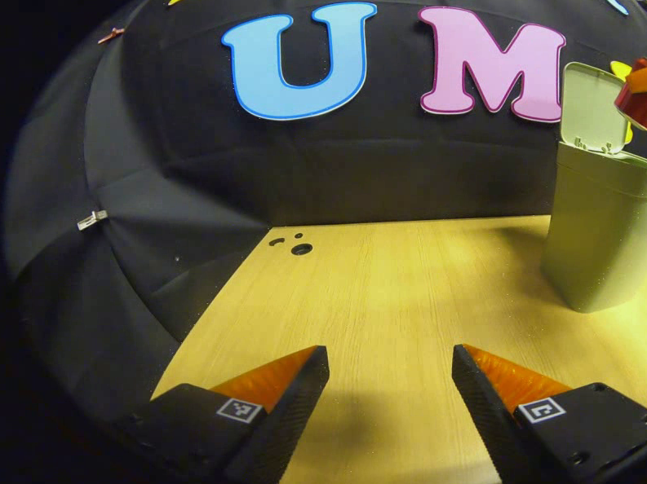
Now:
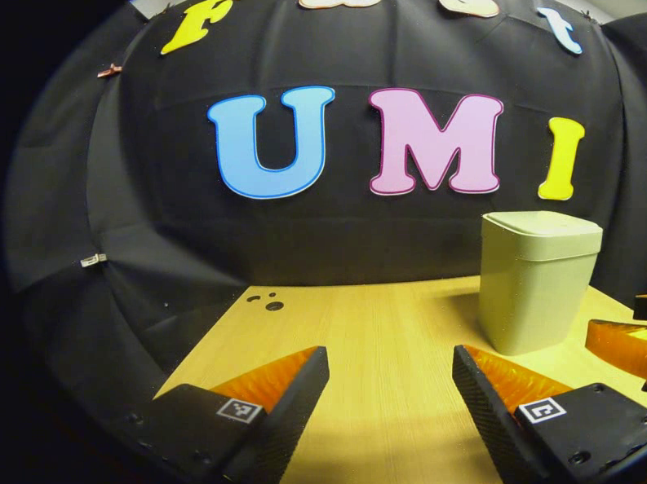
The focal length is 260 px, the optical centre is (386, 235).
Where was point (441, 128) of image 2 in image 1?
[502, 49]
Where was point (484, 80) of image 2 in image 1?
[542, 14]
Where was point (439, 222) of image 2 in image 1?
[499, 149]
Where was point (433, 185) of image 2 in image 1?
[494, 107]
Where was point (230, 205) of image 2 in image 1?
[249, 134]
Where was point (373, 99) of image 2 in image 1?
[423, 14]
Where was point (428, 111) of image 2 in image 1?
[487, 31]
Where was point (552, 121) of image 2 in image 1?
[613, 64]
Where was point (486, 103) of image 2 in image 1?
[548, 34]
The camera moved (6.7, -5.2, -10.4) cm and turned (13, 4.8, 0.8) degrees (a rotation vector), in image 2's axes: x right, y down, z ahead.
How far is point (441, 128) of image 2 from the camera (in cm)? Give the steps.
Match in image 1: (502, 49)
Lens distortion: too large to triangulate
Depth ≈ 60.1 cm
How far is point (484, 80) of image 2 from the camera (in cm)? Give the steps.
Match in image 1: (542, 14)
Lens distortion: too large to triangulate
Depth ≈ 55.8 cm
